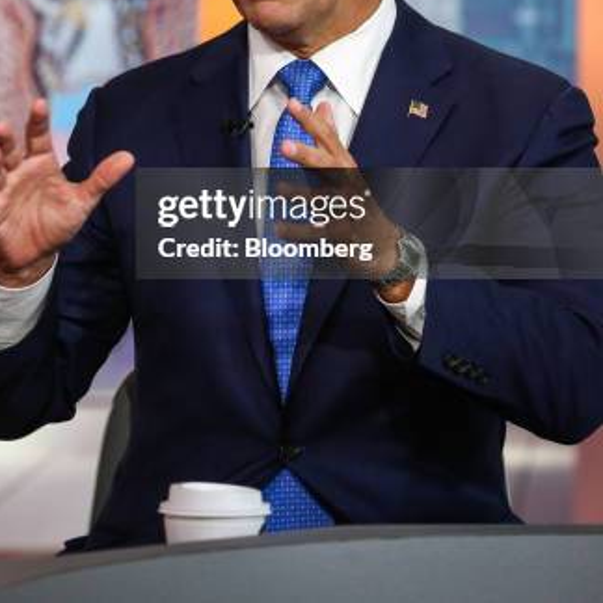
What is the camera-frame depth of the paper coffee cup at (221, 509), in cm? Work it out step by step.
Edges: (161, 515), (269, 506)
Actual size parallel to the image plane ≈ 8.2 cm
Apparent size = √((269 - 161)² + (515 - 506)²) = 108 px
Focal length ≈ 7490 px
Distance from the camera = focal length × actual size / apparent size = 7490 × 8.2 / 108 = 568.7 cm
